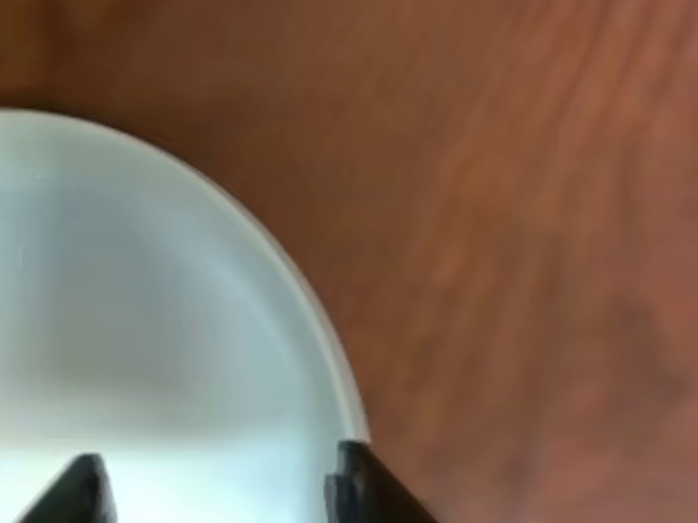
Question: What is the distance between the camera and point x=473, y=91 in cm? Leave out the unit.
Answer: 20.5

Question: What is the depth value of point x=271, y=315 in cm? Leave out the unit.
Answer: 18.7

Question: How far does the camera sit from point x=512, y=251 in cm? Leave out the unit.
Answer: 19.5

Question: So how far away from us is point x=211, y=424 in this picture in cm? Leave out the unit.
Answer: 18.2

